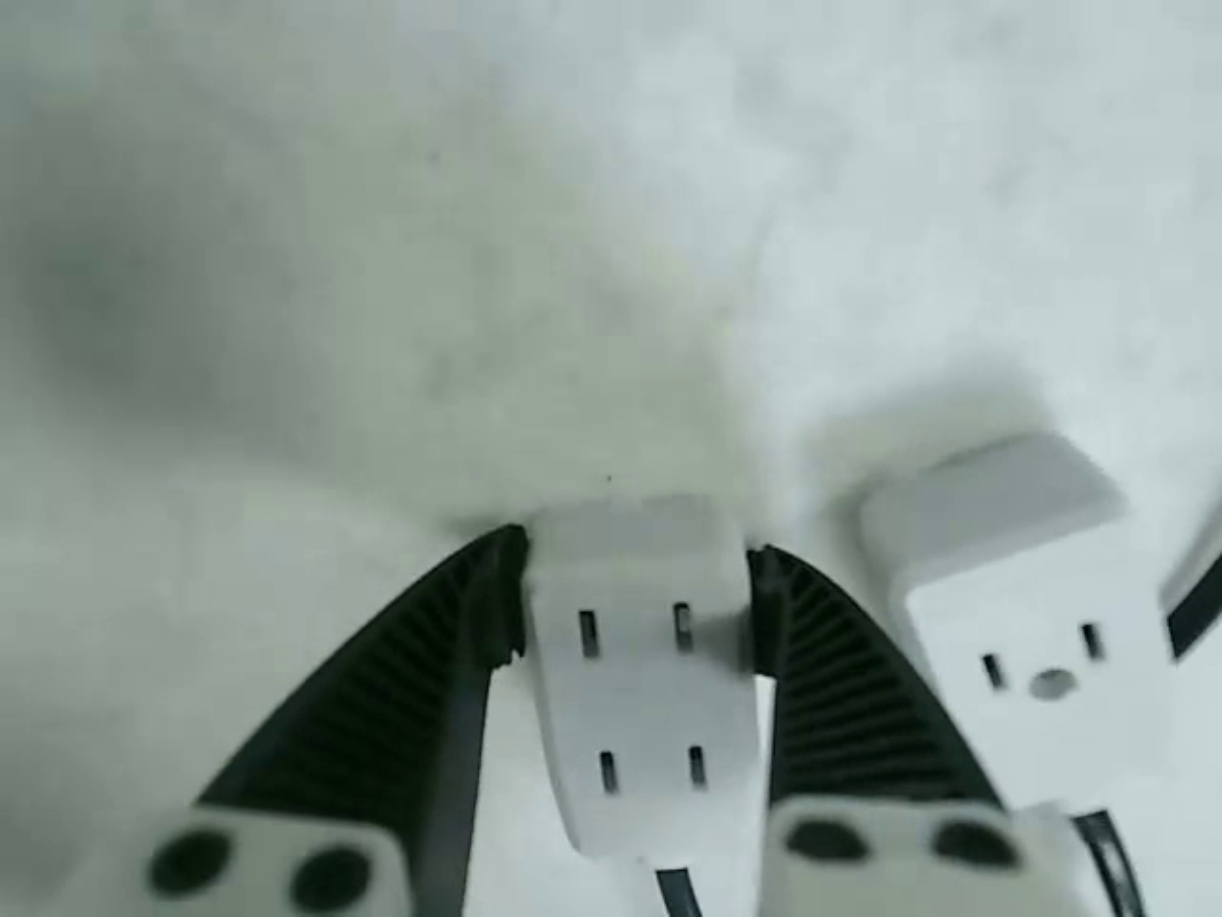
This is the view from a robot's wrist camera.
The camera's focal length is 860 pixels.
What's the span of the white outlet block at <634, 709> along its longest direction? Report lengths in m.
Estimated 0.056 m.
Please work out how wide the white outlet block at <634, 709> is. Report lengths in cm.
I'd say 3.1 cm.
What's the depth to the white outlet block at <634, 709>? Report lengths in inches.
That's 4.9 in.
